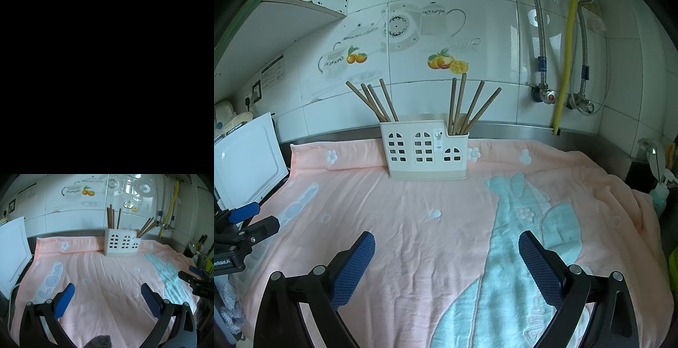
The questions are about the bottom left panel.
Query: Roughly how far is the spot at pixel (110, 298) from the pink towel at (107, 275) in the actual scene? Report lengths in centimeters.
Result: 9.8
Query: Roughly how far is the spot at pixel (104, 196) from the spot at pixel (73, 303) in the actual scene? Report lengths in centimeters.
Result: 47.5
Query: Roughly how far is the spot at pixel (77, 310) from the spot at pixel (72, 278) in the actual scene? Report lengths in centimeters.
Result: 12.1
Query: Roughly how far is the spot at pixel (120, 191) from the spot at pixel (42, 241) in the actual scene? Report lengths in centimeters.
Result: 48.3
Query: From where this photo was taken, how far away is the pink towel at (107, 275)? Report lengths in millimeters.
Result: 306
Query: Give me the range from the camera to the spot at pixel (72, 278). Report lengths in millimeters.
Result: 271
